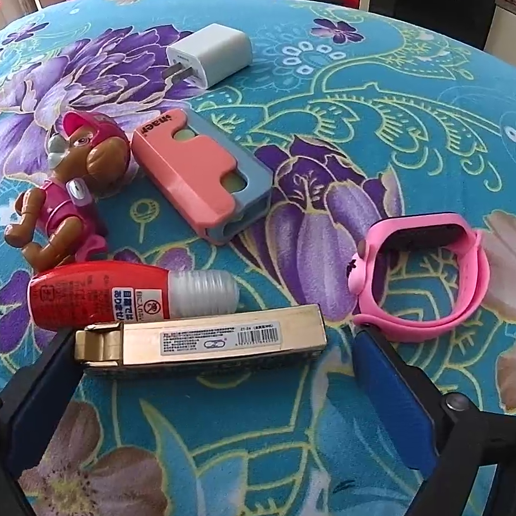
Starting your eye at the white charger in the image and moving it to the pink watch, does your gaze move left or right?
(A) left (B) right
(B)
Keeping the white charger visible while masking the red bottle at pixel <106, 299>, from which side of the image should a card slide in: right or left?
(A) left (B) right
(A)
If the arm drove the camera straight at either of the toy dog or the white charger at the same speed, which would leave more time to stop before impact?
(A) the white charger (B) the toy dog
(A)
To make the pink watch as far from the camera as the white charger, which way would the pink watch need to move, away from the camera or toward the camera?
(A) toward the camera (B) away from the camera
(B)
